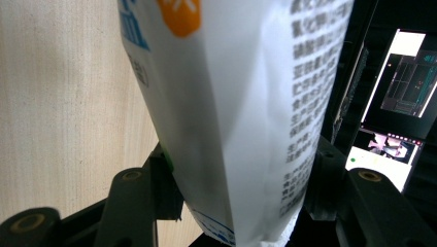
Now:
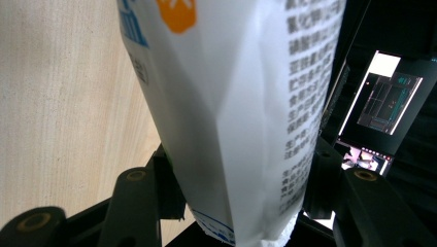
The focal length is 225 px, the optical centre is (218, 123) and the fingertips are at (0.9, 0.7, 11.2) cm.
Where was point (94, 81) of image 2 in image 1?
[108, 82]
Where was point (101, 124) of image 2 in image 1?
[119, 124]
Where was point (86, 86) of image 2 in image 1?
[101, 88]
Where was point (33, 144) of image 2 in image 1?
[55, 148]
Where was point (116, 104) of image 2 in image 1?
[132, 104]
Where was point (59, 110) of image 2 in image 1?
[77, 113]
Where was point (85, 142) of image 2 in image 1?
[104, 144]
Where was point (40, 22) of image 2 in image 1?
[52, 26]
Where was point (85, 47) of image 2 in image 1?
[96, 48]
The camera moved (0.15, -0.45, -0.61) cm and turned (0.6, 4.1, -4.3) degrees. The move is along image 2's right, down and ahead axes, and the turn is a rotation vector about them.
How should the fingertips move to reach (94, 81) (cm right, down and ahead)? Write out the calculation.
Same point in image 1: (108, 82)
Lens distortion: small
Without the rotation = (108, 82) rotated by (-0.6, -4.1, 4.3) degrees = (91, 74)
Disparity in y = 74 - 81 = -7 px, too small to triangulate
Depth by eye ~ 18.2 cm
Right of the camera = (x - centre x) * depth / focal length = (94 - 218) * 18.2 / 225 = -10.0 cm
Down from the camera = (y - centre y) * depth / focal length = (81 - 123) * 18.2 / 225 = -3.4 cm
From the fingertips = (right, down, depth) - fingertips = (-10.0, -3.4, 18.2) - (0.9, 0.7, 11.2) = (-10.9, -4.1, 7.0) cm
Is that point where the fingertips would close? no
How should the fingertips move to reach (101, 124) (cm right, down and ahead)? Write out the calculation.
Same point in image 1: (119, 124)
Lens distortion: small
Without the rotation = (119, 124) rotated by (-0.6, -4.1, 4.3) degrees = (99, 118)
Disparity in y = 118 - 124 = -6 px, too small to triangulate
Depth by eye ~ 20.3 cm
Right of the camera = (x - centre x) * depth / focal length = (101 - 218) * 20.3 / 225 = -10.6 cm
Down from the camera = (y - centre y) * depth / focal length = (124 - 123) * 20.3 / 225 = 0.1 cm
From the fingertips = (right, down, depth) - fingertips = (-10.6, 0.1, 20.3) - (0.9, 0.7, 11.2) = (-11.5, -0.6, 9.1) cm
Is that point where the fingertips would close? no
